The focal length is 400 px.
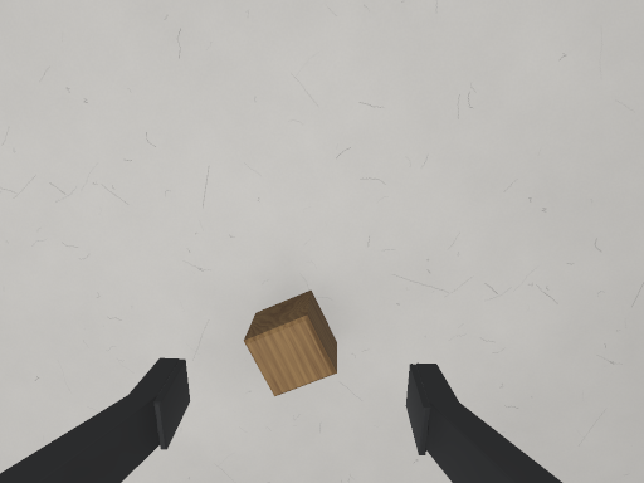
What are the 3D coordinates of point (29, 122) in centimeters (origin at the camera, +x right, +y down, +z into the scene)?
(-12.1, -4.9, 16.6)

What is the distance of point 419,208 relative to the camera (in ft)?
0.557

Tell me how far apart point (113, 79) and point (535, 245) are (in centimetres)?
18.7

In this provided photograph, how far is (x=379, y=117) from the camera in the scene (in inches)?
6.32

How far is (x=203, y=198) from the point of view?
0.172 metres

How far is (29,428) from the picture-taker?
0.207 meters

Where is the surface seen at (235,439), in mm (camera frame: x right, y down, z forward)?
(-44, 101, 205)

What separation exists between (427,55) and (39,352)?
0.724 feet

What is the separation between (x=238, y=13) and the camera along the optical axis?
0.152 meters

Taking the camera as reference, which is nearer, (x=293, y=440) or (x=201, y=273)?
(x=201, y=273)

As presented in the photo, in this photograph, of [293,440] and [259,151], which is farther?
[293,440]

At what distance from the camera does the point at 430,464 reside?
205 millimetres

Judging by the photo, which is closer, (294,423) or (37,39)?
(37,39)

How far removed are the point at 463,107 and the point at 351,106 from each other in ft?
0.145

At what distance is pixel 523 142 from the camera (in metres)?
0.161

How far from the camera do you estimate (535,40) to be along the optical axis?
151mm

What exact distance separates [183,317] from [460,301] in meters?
0.128
